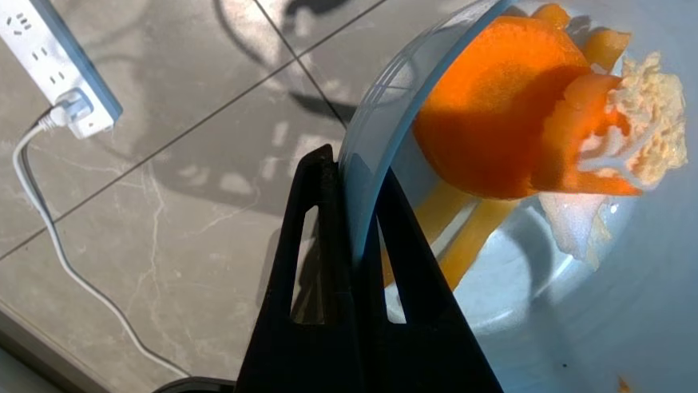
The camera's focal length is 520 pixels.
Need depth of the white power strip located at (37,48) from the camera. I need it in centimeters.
I'd estimate 53.2 cm.

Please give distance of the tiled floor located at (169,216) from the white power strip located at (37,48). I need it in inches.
Somewhere around 10.5 in.

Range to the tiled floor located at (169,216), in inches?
27.5 in.

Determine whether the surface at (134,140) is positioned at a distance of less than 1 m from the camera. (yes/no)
yes

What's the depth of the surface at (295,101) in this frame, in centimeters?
About 62.1 cm.

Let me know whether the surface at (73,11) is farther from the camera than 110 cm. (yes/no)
no

